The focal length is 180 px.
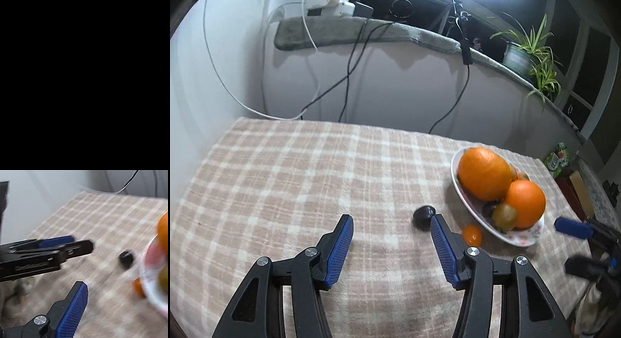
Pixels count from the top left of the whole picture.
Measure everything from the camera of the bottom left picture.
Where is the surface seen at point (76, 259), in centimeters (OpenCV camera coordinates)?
(-1.4, 1.0, 33.2)

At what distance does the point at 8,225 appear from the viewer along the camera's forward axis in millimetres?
477

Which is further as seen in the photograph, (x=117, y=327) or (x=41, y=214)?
(x=41, y=214)

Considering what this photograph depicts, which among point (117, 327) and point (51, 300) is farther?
point (51, 300)

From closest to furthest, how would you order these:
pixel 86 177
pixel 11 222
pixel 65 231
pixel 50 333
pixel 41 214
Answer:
pixel 50 333 → pixel 65 231 → pixel 11 222 → pixel 41 214 → pixel 86 177

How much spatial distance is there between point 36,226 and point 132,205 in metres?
0.301

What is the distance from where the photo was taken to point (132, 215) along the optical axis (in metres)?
0.348

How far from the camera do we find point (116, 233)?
1.092 ft

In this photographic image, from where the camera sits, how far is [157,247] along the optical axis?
224 mm

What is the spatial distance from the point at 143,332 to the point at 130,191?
542mm

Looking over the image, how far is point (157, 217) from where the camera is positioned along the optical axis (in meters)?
0.312

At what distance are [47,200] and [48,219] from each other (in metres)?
0.060

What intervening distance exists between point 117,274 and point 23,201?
36.8cm

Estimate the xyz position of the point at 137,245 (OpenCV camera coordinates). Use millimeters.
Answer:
(89, -15, 284)

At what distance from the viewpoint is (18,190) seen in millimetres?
462

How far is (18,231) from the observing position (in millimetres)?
499

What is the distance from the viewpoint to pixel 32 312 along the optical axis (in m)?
0.287

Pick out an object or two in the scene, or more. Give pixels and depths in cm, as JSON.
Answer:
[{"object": "small orange fruit", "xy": [137, 286], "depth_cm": 21.0}, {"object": "dark round fruit", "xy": [125, 259], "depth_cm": 25.3}]
